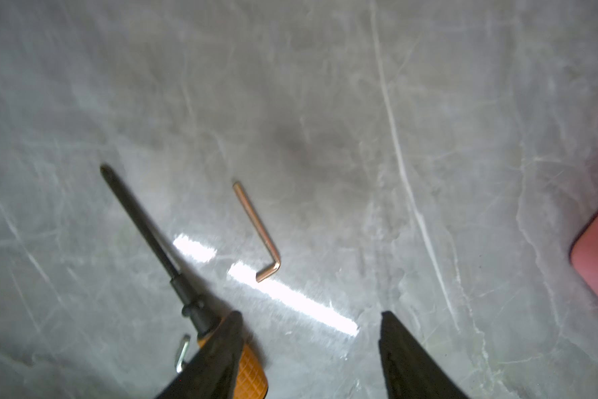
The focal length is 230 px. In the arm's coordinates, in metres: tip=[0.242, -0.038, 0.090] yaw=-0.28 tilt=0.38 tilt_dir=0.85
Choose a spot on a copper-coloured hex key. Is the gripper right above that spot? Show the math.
Copper-coloured hex key: pixel (275, 266)
Going straight down, the gripper lands at: (289, 254)
Offset right in the picture ≈ -0.012 m
Offset up in the picture ≈ -0.009 m
Picture right, in the arm's axes = (cos(yaw), sin(yaw)) = (cos(-0.28), sin(-0.28)) = (0.961, -0.276)
Picture up, in the arm's axes = (-sin(yaw), cos(yaw)) = (0.276, 0.961)
Move = offset right * picture right + offset up * picture up = -0.012 * (0.961, -0.276) + (-0.009) * (0.276, 0.961) = (-0.014, -0.005) m
New position = tip + move = (0.242, -0.038) + (-0.014, -0.005) = (0.228, -0.043) m
Distance to move = sqrt((-0.014)^2 + (-0.005)^2) = 0.015 m
Lined up (within 0.02 m)? 0.015 < 0.02, so yes
